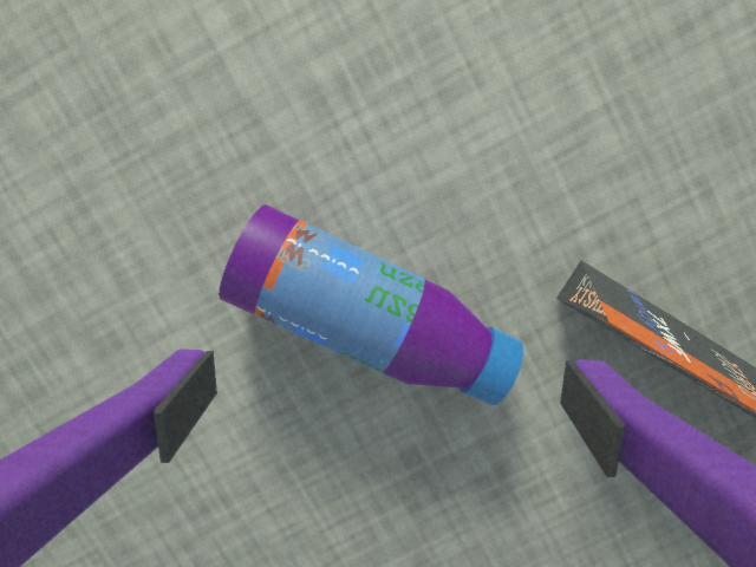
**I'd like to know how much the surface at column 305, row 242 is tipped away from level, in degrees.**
~48°.

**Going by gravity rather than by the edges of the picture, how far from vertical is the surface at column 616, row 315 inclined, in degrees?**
~22°.

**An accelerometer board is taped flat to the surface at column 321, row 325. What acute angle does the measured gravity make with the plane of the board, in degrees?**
~62°.

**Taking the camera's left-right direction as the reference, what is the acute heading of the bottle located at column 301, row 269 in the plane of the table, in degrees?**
~25°.

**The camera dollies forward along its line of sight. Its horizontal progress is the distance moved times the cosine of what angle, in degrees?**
~82°.

